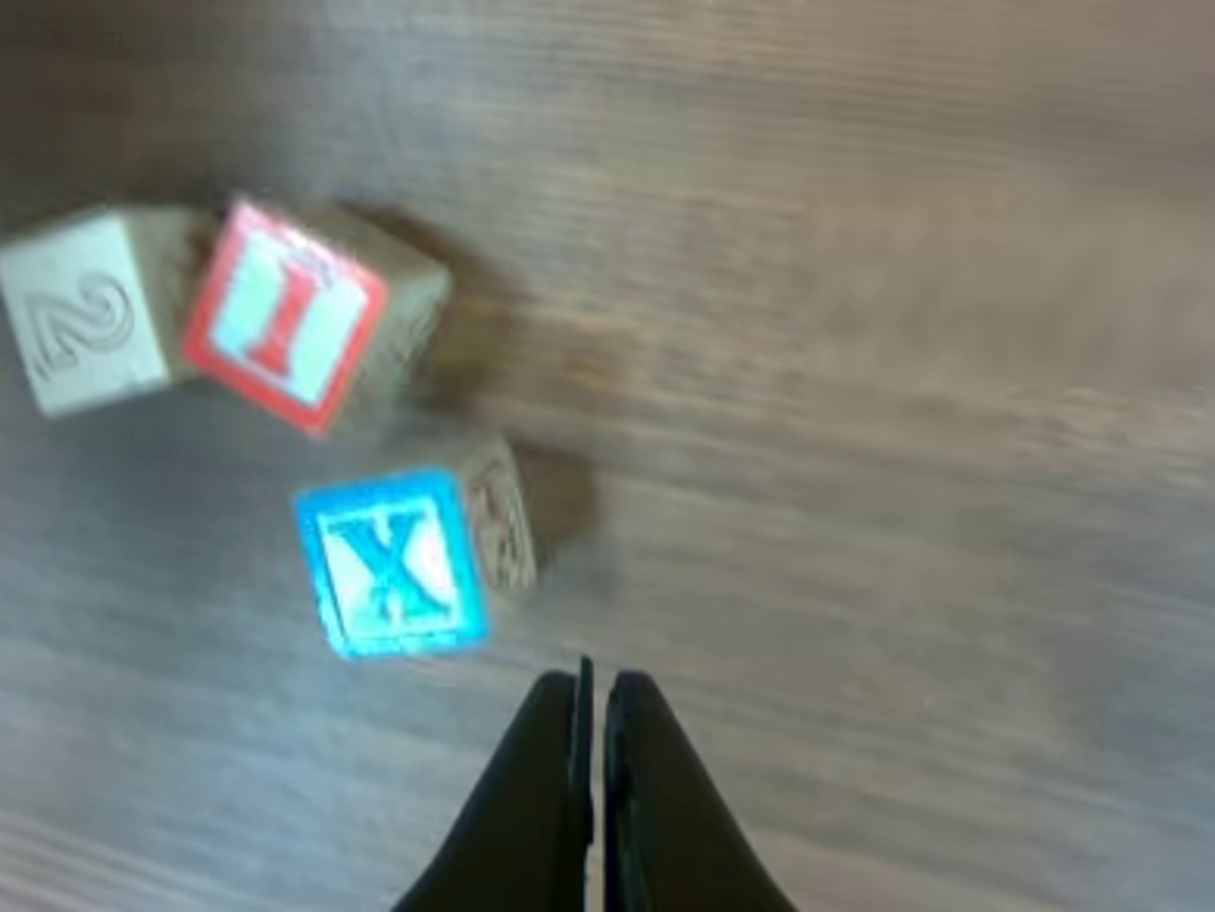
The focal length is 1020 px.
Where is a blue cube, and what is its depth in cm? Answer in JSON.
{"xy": [388, 541], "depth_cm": 16.7}
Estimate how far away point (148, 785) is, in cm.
22.2
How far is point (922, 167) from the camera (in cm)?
17.2
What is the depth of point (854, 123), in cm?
17.3
